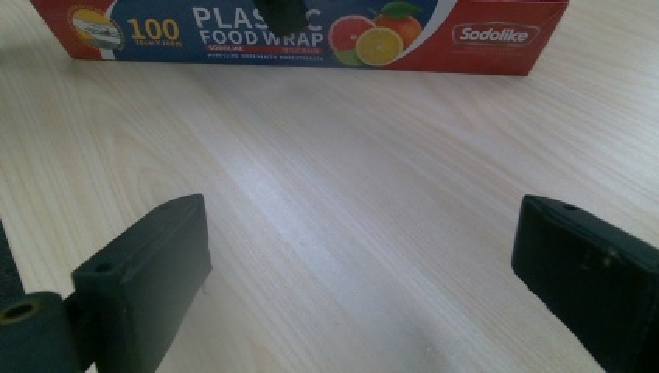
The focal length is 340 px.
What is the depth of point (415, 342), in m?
0.141
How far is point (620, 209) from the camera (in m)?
0.173
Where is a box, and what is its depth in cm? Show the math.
Location: (481, 36)
Opposite edges: (58, 37), (547, 37)
Apparent span = 547 - 58 = 489 px
Real span ~ 33.2 cm
Distance = focal length * real span / apparent span = 340 * 33.2 / 489 = 23.1 cm
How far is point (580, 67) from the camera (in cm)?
23.5
